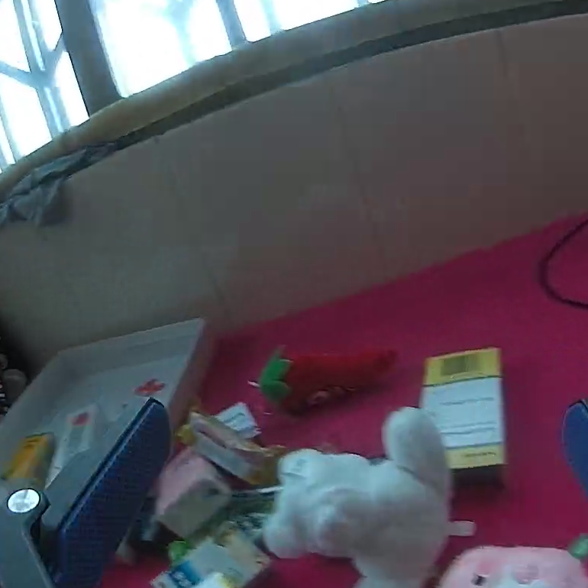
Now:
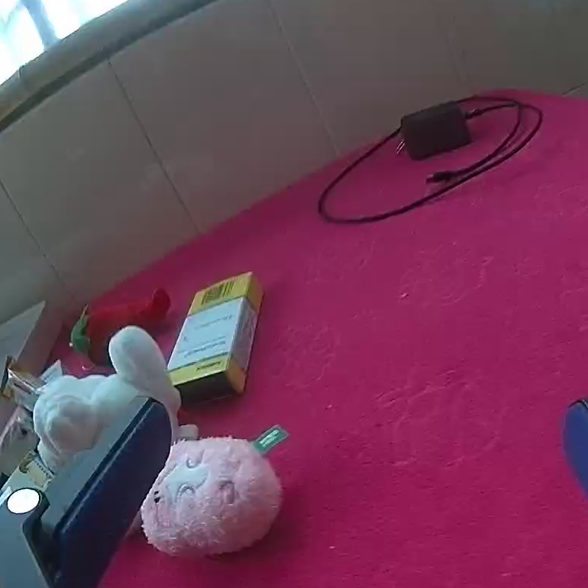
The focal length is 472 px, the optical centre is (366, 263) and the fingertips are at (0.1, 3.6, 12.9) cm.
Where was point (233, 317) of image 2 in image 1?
[492, 400]
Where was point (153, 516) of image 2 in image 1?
out of view
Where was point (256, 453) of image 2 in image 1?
[582, 566]
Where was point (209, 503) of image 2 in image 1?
out of view
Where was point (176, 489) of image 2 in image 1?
out of view
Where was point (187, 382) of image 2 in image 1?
[456, 470]
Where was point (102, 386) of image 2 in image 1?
[376, 474]
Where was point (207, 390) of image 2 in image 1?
[470, 480]
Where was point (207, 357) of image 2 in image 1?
[475, 443]
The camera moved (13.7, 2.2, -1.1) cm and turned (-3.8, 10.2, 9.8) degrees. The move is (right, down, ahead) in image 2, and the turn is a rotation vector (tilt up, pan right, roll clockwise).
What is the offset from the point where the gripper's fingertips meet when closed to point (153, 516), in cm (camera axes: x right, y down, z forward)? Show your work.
Same point in image 1: out of view, so can't triangulate
Depth by eye ~ 17.8 cm
Right of the camera ~ -9.8 cm
Down from the camera ~ 11.7 cm
From the fingertips = (right, down, depth) - fingertips = (-9.8, 11.7, 17.8) - (0.1, 3.6, 12.9) = (-9.9, 8.1, 4.9) cm
Between the fingers? no
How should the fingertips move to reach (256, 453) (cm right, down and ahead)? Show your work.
Same point in image 1: (582, 566)
Lens distortion: too large to triangulate
Depth by eye ~ 19.8 cm
Right of the camera ~ -5.0 cm
Down from the camera ~ 8.7 cm
From the fingertips = (right, down, depth) - fingertips = (-5.0, 8.7, 19.8) - (0.1, 3.6, 12.9) = (-5.1, 5.1, 6.9) cm
Between the fingers? no
